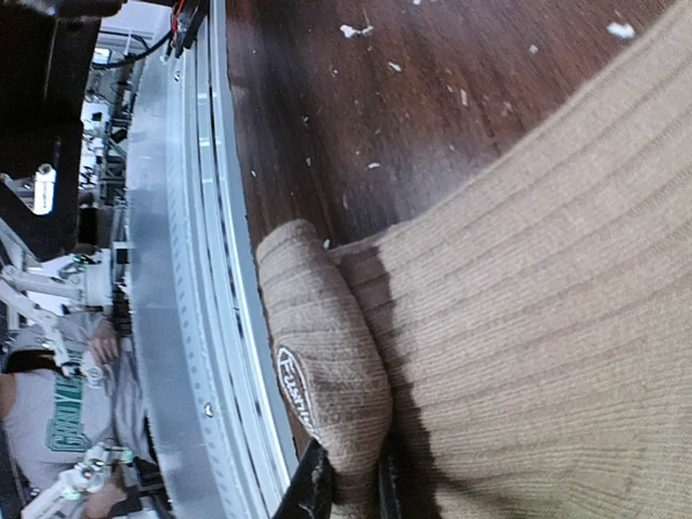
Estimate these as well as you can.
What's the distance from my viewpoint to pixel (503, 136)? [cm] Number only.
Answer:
7
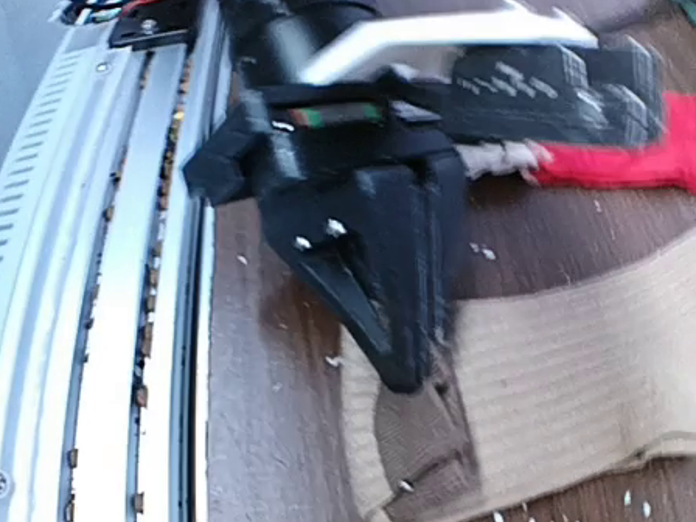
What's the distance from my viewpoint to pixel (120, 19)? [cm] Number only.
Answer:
36
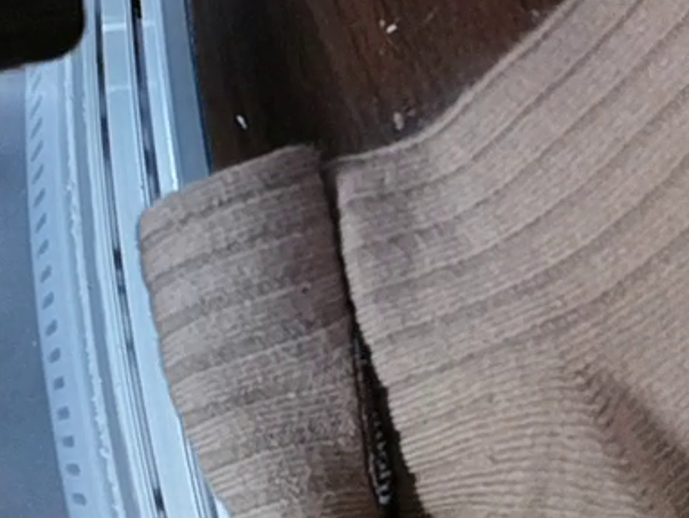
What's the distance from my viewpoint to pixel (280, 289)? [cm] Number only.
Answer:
9
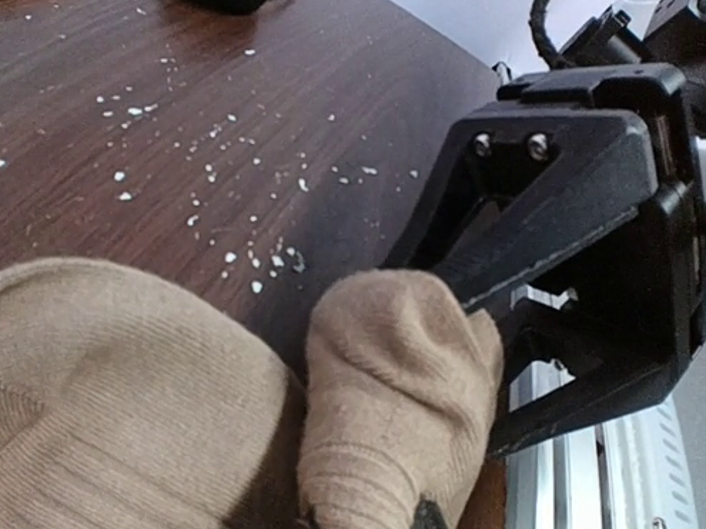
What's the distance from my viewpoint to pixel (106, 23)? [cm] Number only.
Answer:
20
